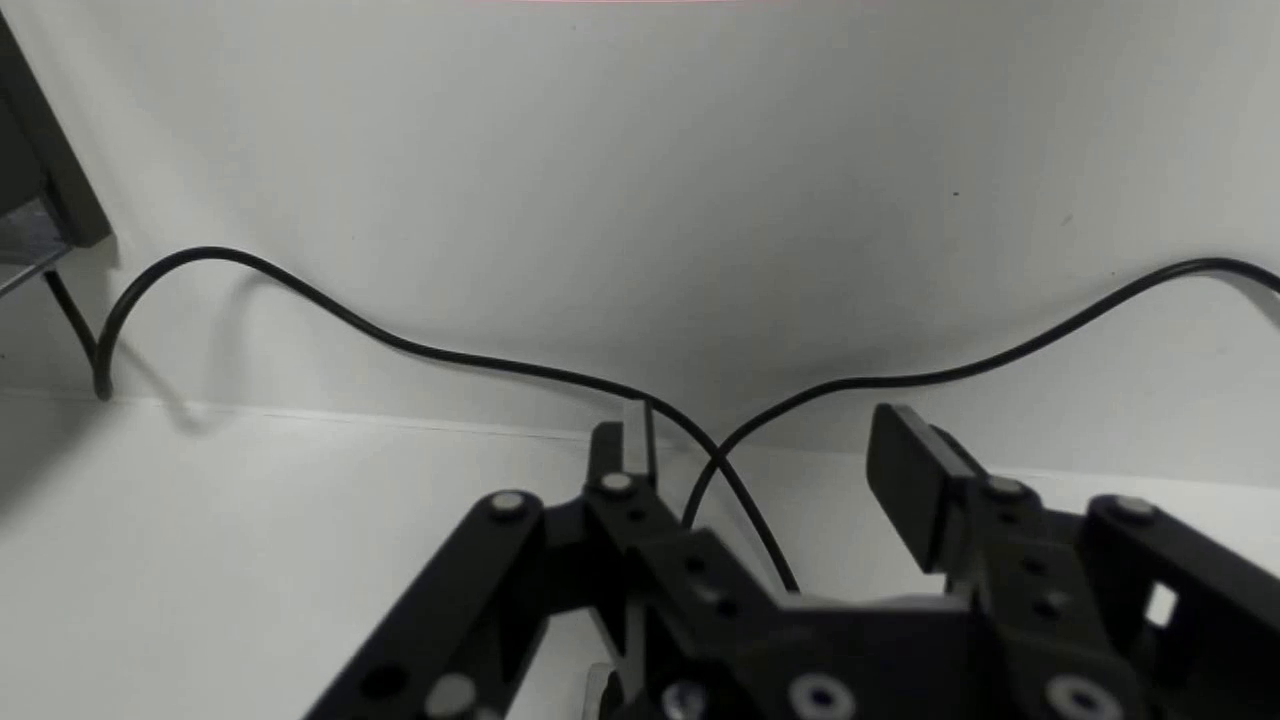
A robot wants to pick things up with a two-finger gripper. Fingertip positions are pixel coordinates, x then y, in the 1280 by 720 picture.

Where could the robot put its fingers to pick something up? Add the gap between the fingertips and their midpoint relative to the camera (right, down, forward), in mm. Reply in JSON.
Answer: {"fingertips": [[109, 296], [170, 345]], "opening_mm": 38, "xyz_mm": [-268, -21, 376]}

